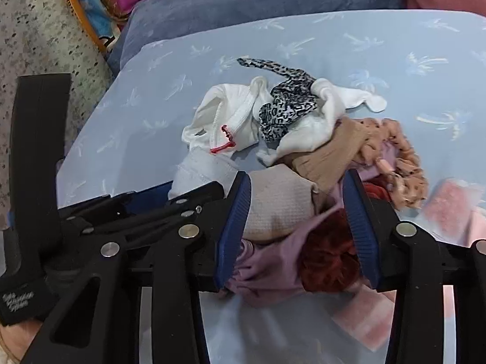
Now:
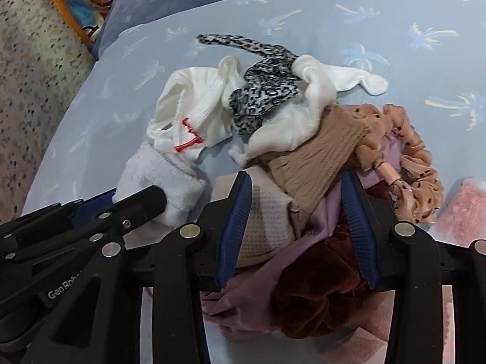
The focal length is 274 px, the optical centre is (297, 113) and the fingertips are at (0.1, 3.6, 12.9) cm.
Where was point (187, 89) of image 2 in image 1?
[223, 102]
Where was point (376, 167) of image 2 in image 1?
[375, 162]
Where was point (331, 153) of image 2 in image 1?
[342, 152]
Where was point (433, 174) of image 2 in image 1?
[420, 172]
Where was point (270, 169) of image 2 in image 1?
[294, 165]
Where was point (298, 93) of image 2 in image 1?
[316, 108]
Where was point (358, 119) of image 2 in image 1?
[362, 128]
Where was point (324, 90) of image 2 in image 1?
[337, 106]
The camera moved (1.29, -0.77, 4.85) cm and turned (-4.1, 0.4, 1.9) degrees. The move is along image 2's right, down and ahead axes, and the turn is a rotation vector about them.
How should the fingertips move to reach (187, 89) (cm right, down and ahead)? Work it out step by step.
Match in image 1: (223, 102)
Lens distortion: too large to triangulate
Estimated depth ≈ 19.2 cm
Right of the camera ≈ -8.2 cm
Down from the camera ≈ -1.8 cm
Offset = (right, down, depth) - fingertips = (-8.2, -1.8, 19.2) - (0.1, 3.6, 12.9) = (-8.3, -5.4, 6.3) cm
Between the fingers? no
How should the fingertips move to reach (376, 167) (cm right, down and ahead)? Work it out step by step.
Match in image 1: (375, 162)
Lens distortion: small
Corrected for the turn = (375, 162) rotated by (4.1, -0.4, -1.9) degrees = (373, 139)
Parallax in y = 139 - 167 = -28 px
Pixels from centre = 139 - 113 = 26 px
Depth = (focal length · move down - pixels from centre · move ahead) / parallax = (274 · (-0.77) - 26 · 4.85) / (-28) = (-210.98 - 126.1) / (-28) = -337.08 / (-28) = 12.0 cm
Right of the camera ≈ 3.6 cm
Down from the camera ≈ 2.5 cm
Offset = (right, down, depth) - fingertips = (3.6, 2.5, 12.0) - (0.1, 3.6, 12.9) = (3.5, -1.1, -0.9) cm
Between the fingers? maybe
